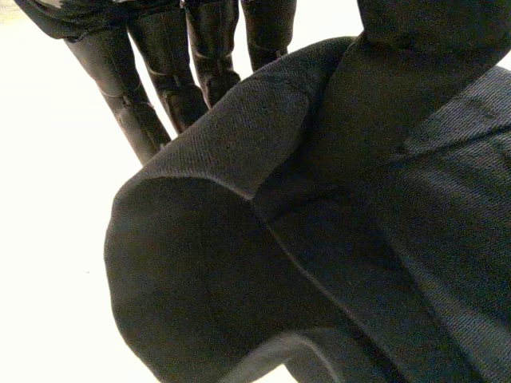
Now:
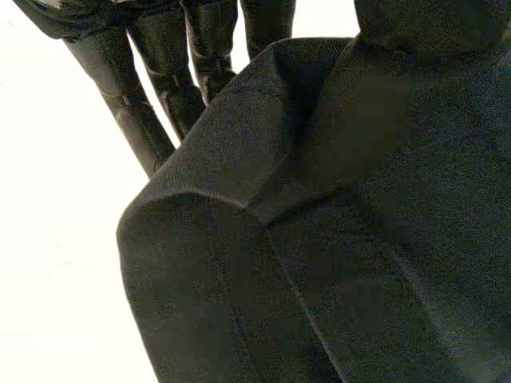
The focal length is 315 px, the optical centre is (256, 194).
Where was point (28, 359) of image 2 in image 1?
out of view
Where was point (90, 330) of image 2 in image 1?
out of view
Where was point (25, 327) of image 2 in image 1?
out of view
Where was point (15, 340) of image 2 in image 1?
out of view
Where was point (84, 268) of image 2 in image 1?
out of view
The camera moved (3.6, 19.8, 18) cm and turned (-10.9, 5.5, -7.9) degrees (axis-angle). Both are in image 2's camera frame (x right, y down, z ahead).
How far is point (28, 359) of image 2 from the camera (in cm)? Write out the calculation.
In image 1: out of view, so can't triangulate
Depth by eye: about 40.6 cm
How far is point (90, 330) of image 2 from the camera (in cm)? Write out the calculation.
In image 1: out of view, so can't triangulate
Depth by eye: about 43.5 cm
